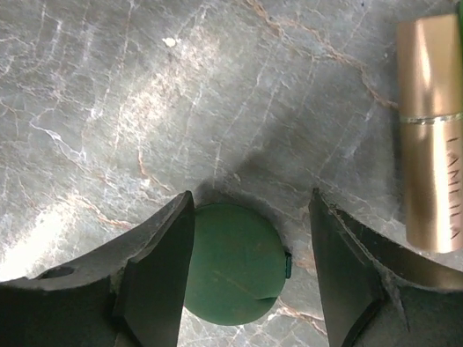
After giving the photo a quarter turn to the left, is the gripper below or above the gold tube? below
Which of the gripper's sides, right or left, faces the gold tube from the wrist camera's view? right
